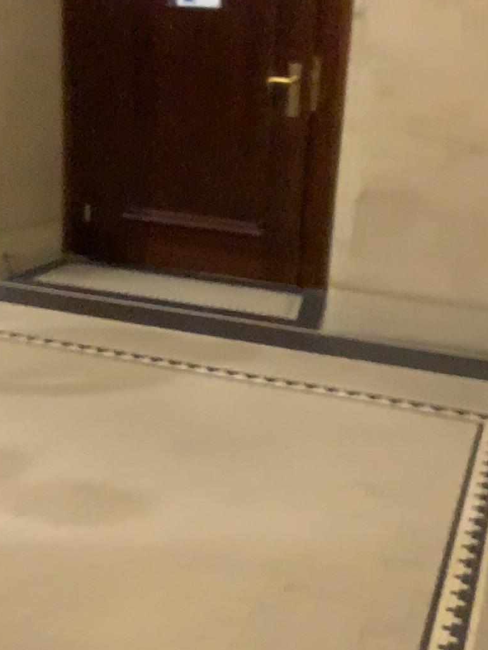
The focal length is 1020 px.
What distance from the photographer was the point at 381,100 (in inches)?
163

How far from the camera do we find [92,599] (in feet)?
8.22

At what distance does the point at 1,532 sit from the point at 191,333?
1.74 m

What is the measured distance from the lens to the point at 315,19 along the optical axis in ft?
15.3

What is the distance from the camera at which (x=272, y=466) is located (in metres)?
3.26

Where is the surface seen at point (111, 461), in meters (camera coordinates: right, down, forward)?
(-0.42, 0.43, 3.22)

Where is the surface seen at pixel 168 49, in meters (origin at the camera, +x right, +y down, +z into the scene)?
(-0.37, -1.35, 4.98)

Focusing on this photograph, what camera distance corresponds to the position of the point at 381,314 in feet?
14.4

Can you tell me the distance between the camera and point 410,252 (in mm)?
4281

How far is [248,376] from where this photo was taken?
13.0ft

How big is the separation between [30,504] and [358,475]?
1018 mm

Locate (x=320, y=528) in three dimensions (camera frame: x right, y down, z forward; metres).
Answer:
(0.22, 0.57, 2.90)

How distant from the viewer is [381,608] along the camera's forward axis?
254 cm

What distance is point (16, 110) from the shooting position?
4.95m
